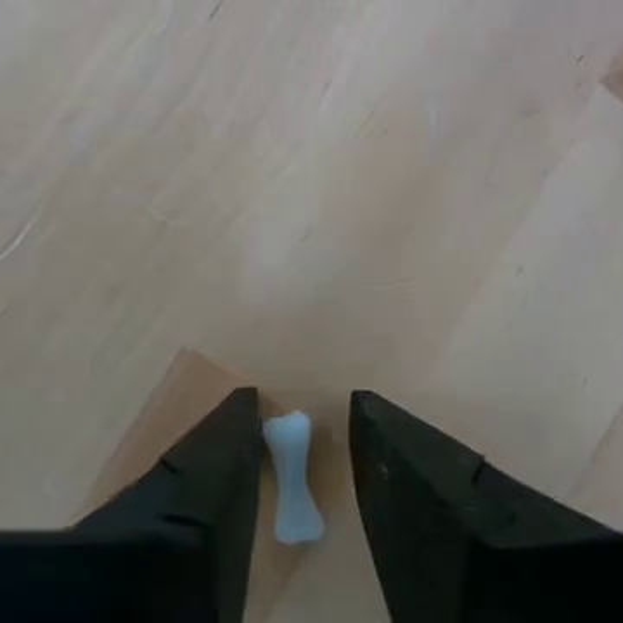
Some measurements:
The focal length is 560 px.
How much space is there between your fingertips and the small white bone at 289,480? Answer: 15 mm
